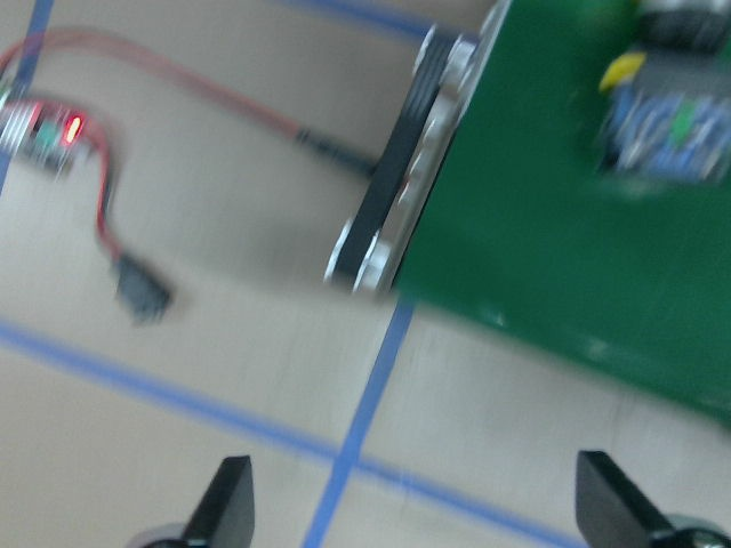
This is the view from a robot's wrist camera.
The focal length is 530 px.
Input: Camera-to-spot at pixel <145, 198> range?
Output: 278 millimeters
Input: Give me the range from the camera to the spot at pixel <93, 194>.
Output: 279 millimeters
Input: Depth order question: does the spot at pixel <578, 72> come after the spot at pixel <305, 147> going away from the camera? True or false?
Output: False
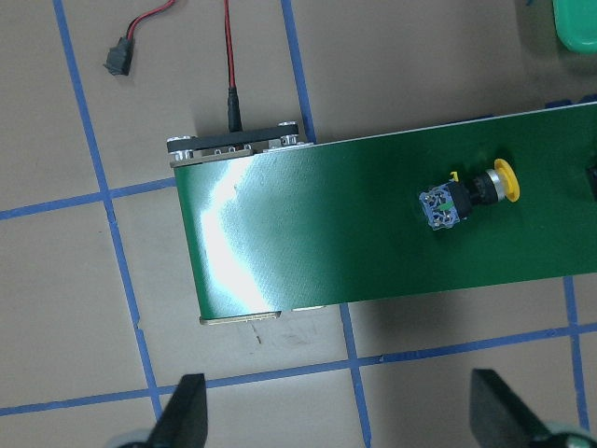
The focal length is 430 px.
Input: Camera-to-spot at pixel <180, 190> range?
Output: 408 millimeters
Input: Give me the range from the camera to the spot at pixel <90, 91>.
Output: 472 millimeters
